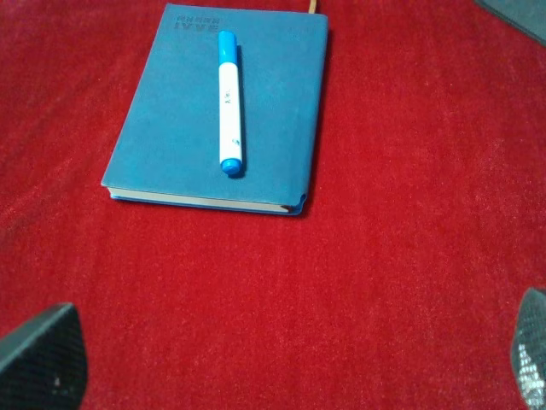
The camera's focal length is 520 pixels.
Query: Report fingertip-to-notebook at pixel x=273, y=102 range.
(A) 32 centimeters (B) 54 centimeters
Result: A
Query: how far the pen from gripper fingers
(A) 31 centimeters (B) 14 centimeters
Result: A
